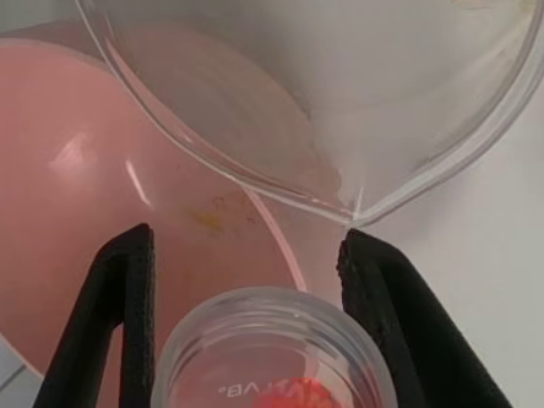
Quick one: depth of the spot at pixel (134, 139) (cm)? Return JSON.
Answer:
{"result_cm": 28.2}
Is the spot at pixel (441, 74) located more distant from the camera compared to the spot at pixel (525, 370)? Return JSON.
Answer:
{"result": false}
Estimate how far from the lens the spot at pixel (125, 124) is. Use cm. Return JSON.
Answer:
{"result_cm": 27.7}
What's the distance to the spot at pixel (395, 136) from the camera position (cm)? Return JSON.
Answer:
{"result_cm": 25.7}
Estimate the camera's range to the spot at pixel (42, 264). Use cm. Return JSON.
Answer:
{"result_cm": 29.5}
